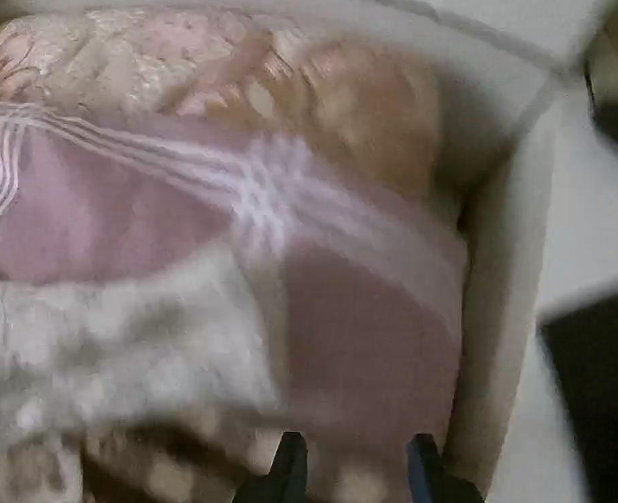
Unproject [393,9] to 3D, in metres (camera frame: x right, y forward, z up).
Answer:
(0.050, 0.246, 0.169)

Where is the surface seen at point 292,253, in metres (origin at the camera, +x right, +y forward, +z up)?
(-0.007, 0.171, -0.001)

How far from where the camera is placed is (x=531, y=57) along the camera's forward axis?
0.764ft

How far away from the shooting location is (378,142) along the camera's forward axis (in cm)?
22.1

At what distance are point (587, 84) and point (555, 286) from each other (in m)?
0.166

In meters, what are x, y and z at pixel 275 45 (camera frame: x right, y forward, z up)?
(-0.024, 0.249, 0.136)

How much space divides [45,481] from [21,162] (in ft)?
0.534

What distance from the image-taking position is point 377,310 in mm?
169

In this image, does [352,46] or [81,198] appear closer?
[81,198]

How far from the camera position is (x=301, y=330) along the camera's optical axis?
6.22 inches

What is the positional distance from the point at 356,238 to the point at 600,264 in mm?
123

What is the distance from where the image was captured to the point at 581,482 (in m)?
0.133

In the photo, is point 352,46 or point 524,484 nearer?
point 524,484

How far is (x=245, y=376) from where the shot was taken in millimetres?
145

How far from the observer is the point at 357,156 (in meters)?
0.214

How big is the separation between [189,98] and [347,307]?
158mm

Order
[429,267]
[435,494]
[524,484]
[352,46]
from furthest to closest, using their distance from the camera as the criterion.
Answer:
[352,46] → [429,267] → [524,484] → [435,494]

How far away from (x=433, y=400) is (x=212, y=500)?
101mm

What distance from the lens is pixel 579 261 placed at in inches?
6.83

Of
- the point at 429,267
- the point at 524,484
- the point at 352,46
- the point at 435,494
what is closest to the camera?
the point at 435,494

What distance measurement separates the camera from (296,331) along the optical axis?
157 millimetres

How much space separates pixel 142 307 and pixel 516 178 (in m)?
0.232

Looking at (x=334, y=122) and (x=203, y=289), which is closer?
(x=203, y=289)
